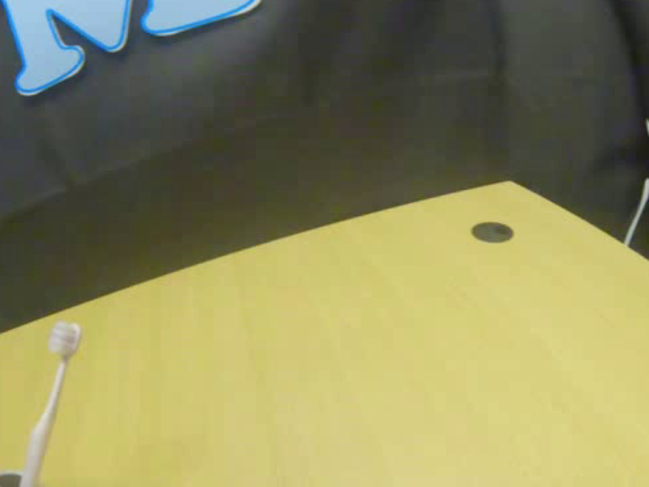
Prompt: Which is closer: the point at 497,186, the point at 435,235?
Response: The point at 435,235

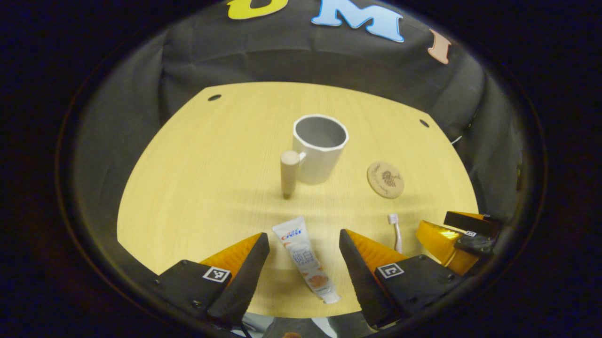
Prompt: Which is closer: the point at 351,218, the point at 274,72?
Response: The point at 351,218

